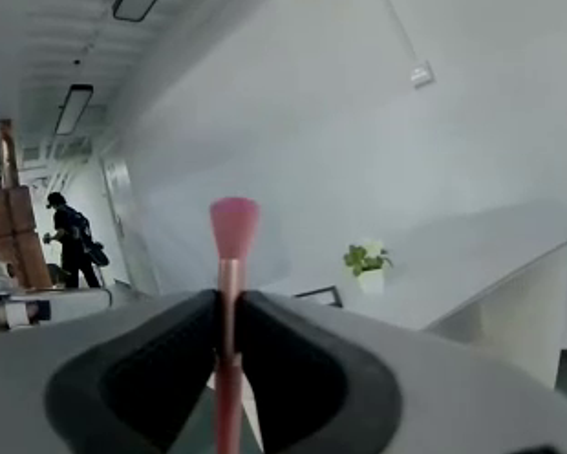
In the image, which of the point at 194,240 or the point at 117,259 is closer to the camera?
the point at 194,240

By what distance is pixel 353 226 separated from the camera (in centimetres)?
139.1

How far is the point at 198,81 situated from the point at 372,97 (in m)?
1.275

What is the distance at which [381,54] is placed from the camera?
1023 millimetres

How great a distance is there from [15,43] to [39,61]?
63.9cm

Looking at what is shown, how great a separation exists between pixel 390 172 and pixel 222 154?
1.105m

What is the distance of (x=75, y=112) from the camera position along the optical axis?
6.751ft

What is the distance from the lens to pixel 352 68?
1117 mm

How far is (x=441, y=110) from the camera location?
0.980 metres

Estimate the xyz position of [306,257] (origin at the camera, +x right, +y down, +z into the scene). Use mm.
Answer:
(132, 175, 1632)

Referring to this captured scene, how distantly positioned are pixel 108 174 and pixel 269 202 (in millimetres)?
2799

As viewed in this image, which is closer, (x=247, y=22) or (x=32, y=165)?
(x=247, y=22)

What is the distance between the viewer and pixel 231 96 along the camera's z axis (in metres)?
1.586

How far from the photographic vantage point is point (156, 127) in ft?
7.238

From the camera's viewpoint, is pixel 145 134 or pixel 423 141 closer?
pixel 423 141

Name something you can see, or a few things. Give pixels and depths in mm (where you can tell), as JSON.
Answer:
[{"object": "person", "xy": [68, 231]}, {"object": "thin pink brush", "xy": [231, 317], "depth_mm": 115}]

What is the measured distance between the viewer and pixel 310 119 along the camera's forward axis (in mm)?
1334

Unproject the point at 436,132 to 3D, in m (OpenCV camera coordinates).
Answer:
(0.631, -0.349, 1.024)
